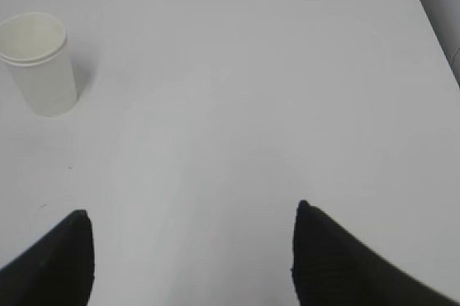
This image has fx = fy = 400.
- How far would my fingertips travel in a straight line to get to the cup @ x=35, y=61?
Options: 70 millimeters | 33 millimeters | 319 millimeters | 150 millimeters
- 319 millimeters
